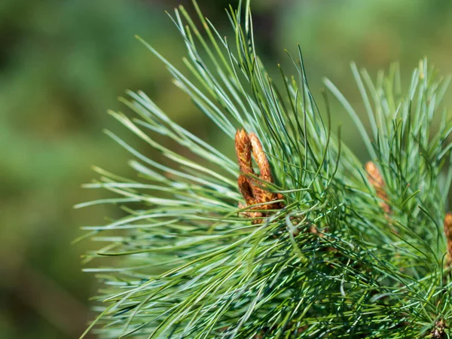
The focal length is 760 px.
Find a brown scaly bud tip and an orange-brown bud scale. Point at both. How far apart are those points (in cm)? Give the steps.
Brown scaly bud tip: at (377, 184), depth ≈ 28.6 cm
Orange-brown bud scale: at (252, 183), depth ≈ 23.9 cm
Difference across the image ≈ 4.8 cm
Depth difference = 28.6 - 23.9 = 4.7 cm
Straight-line distance = sqrt(difference across the image^2 + depth difference^2) = sqrt(4.8^2 + 4.7^2) = 6.7 cm
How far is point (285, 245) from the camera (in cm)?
23.4
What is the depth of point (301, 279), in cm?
24.4
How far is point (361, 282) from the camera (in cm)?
23.4
